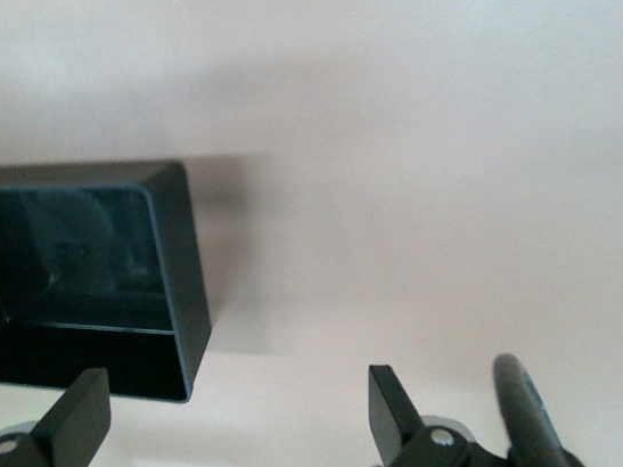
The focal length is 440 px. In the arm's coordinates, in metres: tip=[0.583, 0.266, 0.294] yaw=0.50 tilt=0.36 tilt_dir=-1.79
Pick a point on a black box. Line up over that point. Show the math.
Black box: pixel (46, 272)
Going straight down, the gripper lands at: (326, 161)
Error right in the image ~ -0.319 m
Error up in the image ~ -0.140 m
Image right, in the arm's axes = (cos(yaw), sin(yaw)) = (cos(0.50), sin(0.50)) = (0.878, 0.479)
Image up, in the arm's axes = (-sin(yaw), cos(yaw)) = (-0.479, 0.878)
Move = error right * image right + error up * image up = -0.319 * (0.878, 0.479) + (-0.140) * (-0.479, 0.878) = (-0.213, -0.276) m
Target = tip + move = (0.583, 0.266) + (-0.213, -0.276) = (0.370, -0.010) m
Distance to move = sqrt((-0.213)**2 + (-0.276)**2) = 0.349 m
Already lined up (within 0.02 m)? 0.349 >= 0.02, so no
